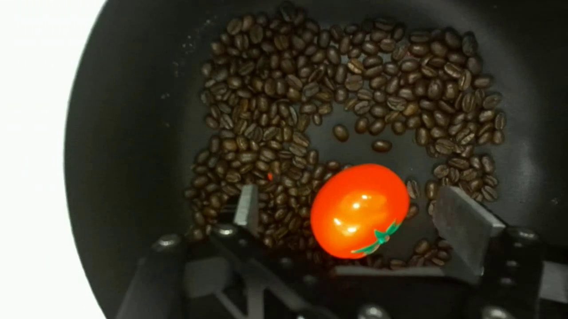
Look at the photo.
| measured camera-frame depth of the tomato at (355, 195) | 0.175 m. |
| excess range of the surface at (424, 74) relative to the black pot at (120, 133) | 0.035 m. |
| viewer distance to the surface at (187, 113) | 0.222 m. |
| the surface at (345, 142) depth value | 0.219 m. |
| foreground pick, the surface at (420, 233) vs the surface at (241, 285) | The surface at (241, 285). |
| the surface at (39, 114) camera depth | 0.243 m. |
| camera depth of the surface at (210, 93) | 0.219 m. |
